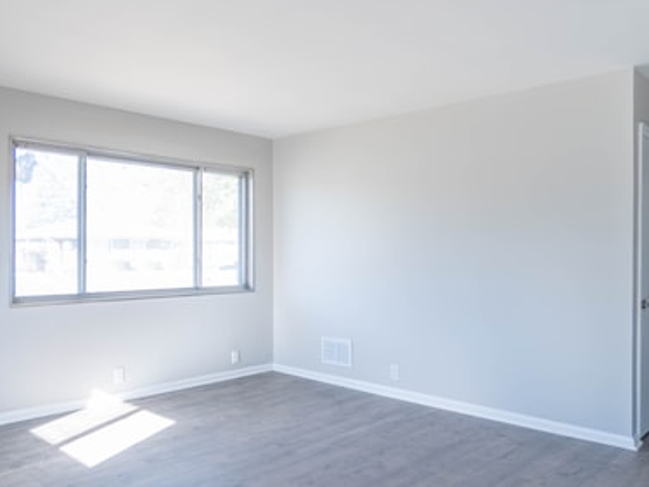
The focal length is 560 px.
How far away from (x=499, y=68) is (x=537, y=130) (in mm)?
717

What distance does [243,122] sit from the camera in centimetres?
543

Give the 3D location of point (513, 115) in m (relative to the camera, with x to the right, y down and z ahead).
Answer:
(1.42, -0.98, 4.69)

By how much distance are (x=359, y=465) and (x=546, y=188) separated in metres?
2.50

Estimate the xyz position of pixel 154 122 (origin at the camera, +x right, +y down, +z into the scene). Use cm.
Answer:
(-158, -113, 509)

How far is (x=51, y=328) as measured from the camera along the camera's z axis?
4.21 m

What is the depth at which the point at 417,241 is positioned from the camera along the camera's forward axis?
516cm

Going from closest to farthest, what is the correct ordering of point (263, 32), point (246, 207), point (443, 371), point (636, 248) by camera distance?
point (263, 32), point (636, 248), point (443, 371), point (246, 207)

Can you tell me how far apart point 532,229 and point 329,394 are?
7.33 feet

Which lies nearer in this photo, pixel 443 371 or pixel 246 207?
pixel 443 371

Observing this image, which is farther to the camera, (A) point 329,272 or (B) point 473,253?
(A) point 329,272

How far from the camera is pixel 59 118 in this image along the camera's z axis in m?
4.35

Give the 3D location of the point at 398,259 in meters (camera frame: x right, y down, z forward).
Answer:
(0.65, 0.15, 5.28)

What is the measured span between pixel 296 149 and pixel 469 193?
1982 millimetres

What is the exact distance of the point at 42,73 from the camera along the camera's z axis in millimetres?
3738

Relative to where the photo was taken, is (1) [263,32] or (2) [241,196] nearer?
(1) [263,32]

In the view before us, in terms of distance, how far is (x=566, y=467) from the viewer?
3.69 m

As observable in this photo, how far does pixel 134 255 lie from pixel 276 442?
224 cm

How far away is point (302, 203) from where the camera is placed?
602 centimetres

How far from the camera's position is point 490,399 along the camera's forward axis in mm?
4712

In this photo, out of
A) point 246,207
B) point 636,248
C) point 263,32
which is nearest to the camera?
point 263,32

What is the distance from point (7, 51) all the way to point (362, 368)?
158 inches

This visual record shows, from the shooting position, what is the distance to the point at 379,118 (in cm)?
543
